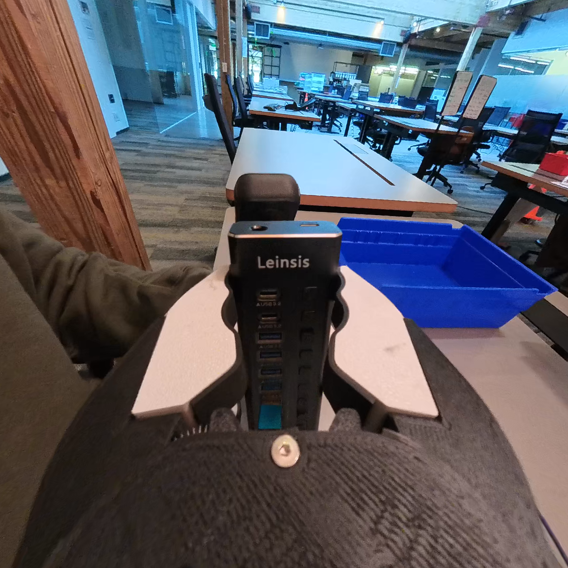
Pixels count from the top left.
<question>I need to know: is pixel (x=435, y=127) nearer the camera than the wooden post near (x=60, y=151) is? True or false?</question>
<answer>false</answer>
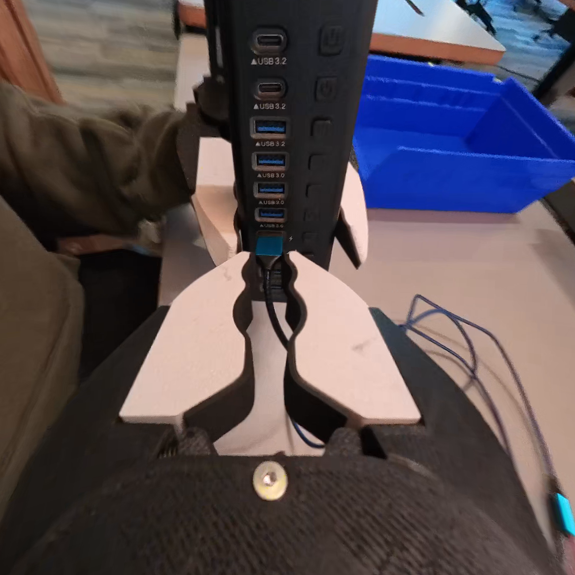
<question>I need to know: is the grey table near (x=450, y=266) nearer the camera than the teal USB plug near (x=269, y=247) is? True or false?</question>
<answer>false</answer>
